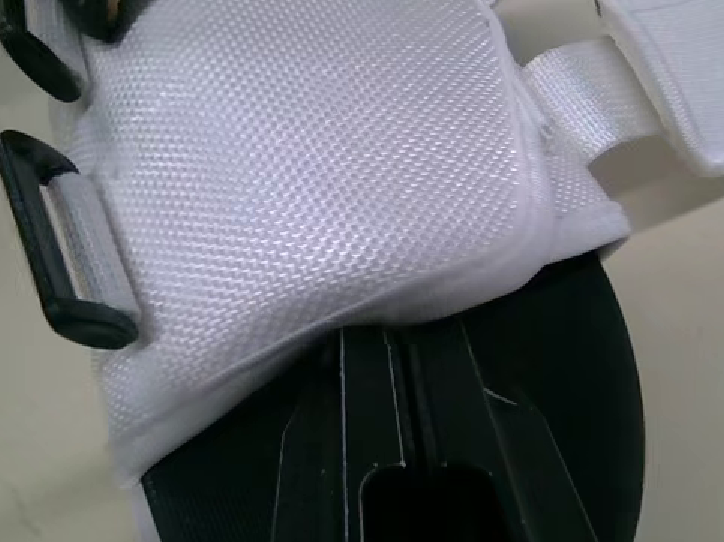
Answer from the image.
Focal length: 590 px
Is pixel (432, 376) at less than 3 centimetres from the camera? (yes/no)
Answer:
No
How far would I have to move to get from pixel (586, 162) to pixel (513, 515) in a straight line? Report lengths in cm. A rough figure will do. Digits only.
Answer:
8
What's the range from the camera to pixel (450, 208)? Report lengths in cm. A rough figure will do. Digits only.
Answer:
8
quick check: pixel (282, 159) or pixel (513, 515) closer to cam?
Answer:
pixel (513, 515)
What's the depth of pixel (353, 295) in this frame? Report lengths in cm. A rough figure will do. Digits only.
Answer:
8
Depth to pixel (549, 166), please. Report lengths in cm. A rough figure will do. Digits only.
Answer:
9
